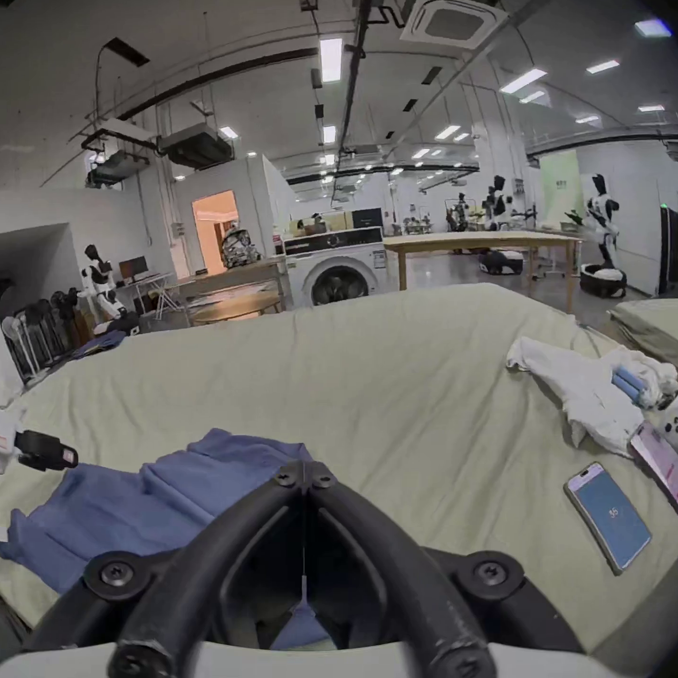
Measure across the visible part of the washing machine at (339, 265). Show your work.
Physical size ≈ 59.4 cm
Endpoints: (287, 274), (386, 258)
Apparent size = √((386 - 287)² + (274 - 258)²) = 100 px
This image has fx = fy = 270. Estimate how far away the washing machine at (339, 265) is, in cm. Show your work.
Depth = focal length · physical size / apparent size = 270 · 59.4 / 100 = 160.4 cm
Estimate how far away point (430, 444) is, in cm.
32.7
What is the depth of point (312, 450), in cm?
36.8
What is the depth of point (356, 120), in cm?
636.4
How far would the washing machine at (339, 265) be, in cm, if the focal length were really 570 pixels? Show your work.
Depth = focal length · physical size / apparent size = 570 · 59.4 / 100 = 338.6 cm
